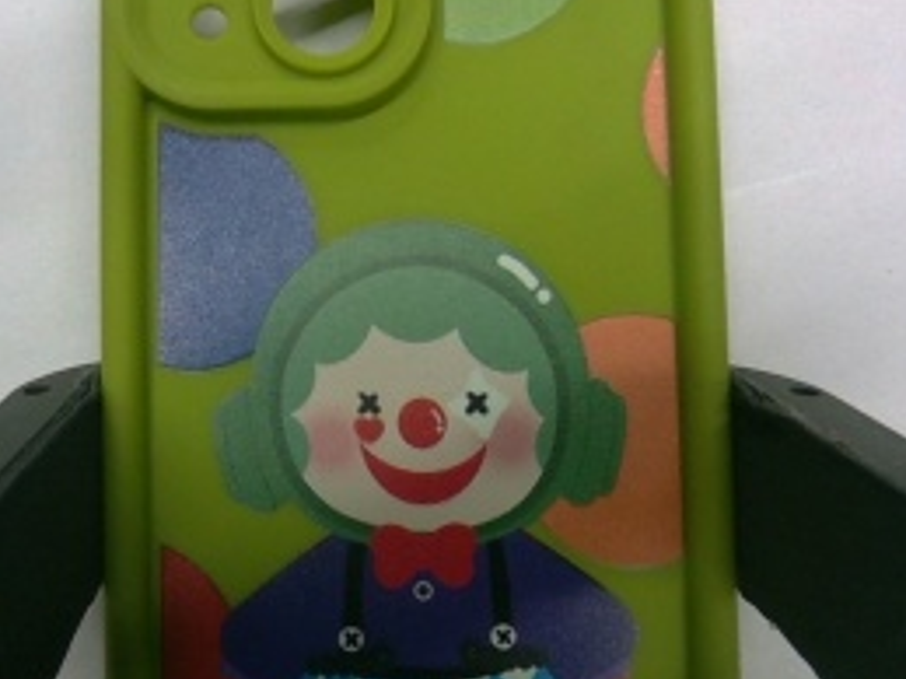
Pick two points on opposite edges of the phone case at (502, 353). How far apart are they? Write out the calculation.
Actual span ≈ 6.8 cm
Endpoints: (106, 353), (725, 353)
Span in the image = 725 − 106 = 619 px
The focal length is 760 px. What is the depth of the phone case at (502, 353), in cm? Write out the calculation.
Distance = focal length × actual span ÷ span in the image = 760 × 6.8 ÷ 619 = 8.3 cm
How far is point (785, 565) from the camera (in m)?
0.076
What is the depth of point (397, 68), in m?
0.082
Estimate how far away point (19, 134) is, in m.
0.107
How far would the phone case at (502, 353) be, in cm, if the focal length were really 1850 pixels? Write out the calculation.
Distance = focal length × actual span ÷ span in the image = 1850 × 6.8 ÷ 619 = 20.3 cm
